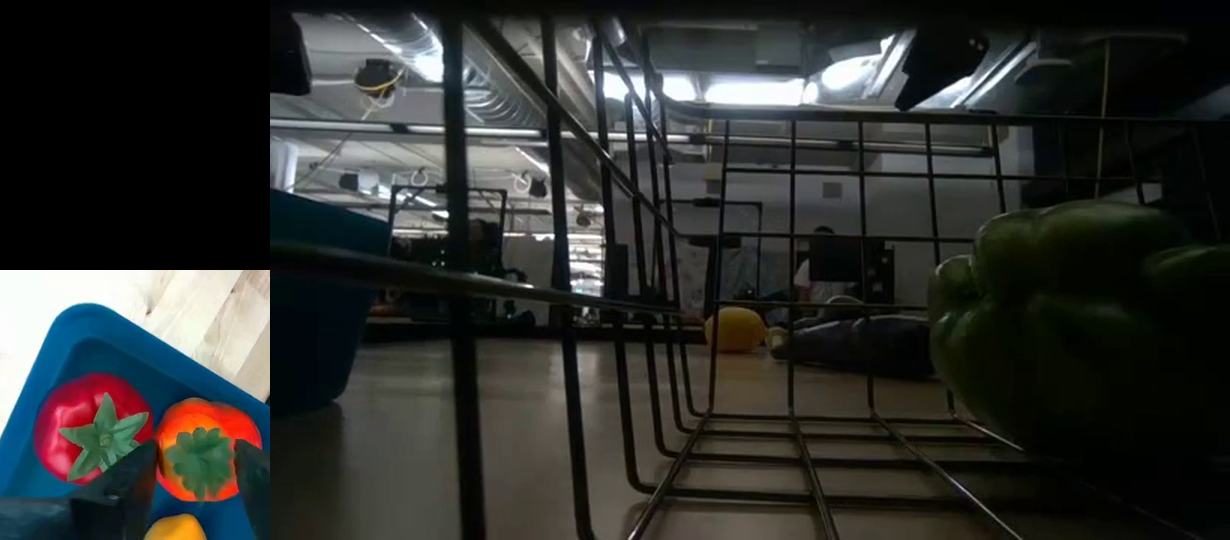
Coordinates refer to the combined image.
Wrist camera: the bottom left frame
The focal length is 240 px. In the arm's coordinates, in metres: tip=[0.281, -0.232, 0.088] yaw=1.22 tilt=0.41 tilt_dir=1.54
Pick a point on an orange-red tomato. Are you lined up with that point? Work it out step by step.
Orange-red tomato: pixel (201, 460)
Going straight down, the gripper lands at: (188, 449)
Gap right in the picture ~ -0.002 m
Gap up in the picture ~ 0.002 m
Picture right, in the arm's axes = (cos(yaw), sin(yaw)) = (cos(1.22), sin(1.22)) = (0.344, 0.939)
Picture up, in the arm's axes = (-sin(yaw), cos(yaw)) = (-0.939, 0.344)
Move = gap right * picture right + gap up * picture up = -0.002 * (0.344, 0.939) + 0.002 * (-0.939, 0.344) = (-0.003, -0.001) m
Target = tip + move = (0.281, -0.232) + (-0.003, -0.001) = (0.278, -0.233) m
Distance to move = sqrt((-0.003)**2 + (-0.001)**2) = 0.003 m
Lined up (within 0.02 m)? 0.003 < 0.02, so yes
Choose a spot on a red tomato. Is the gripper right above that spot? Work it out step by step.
Red tomato: pixel (92, 430)
Going straight down, the gripper lands at: (188, 449)
Gap right in the picture ~ -0.038 m
Gap up in the picture ~ 0.005 m
Picture right, in the arm's axes = (cos(yaw), sin(yaw)) = (cos(1.22), sin(1.22)) = (0.344, 0.939)
Picture up, in the arm's axes = (-sin(yaw), cos(yaw)) = (-0.939, 0.344)
Move = gap right * picture right + gap up * picture up = -0.038 * (0.344, 0.939) + 0.005 * (-0.939, 0.344) = (-0.018, -0.034) m
Target = tip + move = (0.281, -0.232) + (-0.018, -0.034) = (0.263, -0.266) m
Distance to move = sqrt((-0.018)**2 + (-0.034)**2) = 0.038 m
Lined up (within 0.02 m)? 0.038 >= 0.02, so no
